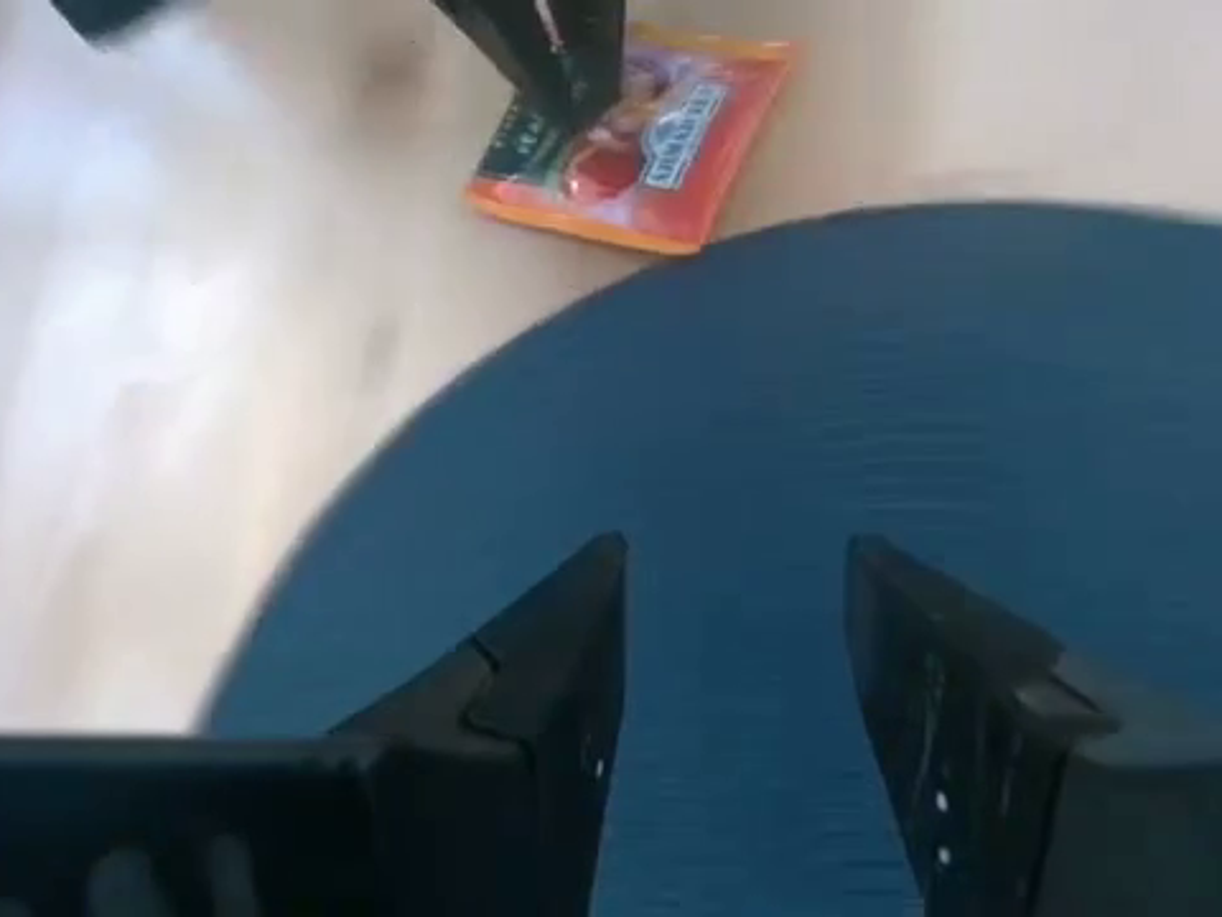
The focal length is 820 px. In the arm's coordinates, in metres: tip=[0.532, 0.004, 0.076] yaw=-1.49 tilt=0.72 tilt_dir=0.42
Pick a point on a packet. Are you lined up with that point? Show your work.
Packet: at (622, 182)
Going straight down, the gripper lands at: (803, 645)
Gap right in the picture ≈ -0.041 m
Gap up in the picture ≈ 0.119 m
Picture right, in the arm's axes = (cos(yaw), sin(yaw)) = (cos(-1.49), sin(-1.49)) = (0.081, -0.997)
Picture up, in the arm's axes = (-sin(yaw), cos(yaw)) = (0.997, 0.081)
Move = gap right × picture right + gap up × picture up = -0.041 × (0.081, -0.997) + 0.119 × (0.997, 0.081) = (0.115, 0.051) m
New position = tip + move = (0.532, 0.004) + (0.115, 0.051) = (0.647, 0.055) m
Length of the move = √(0.115² + 0.051²) = 0.126 m
Lined up (within 0.02 m)? 0.126 ≥ 0.02, so no
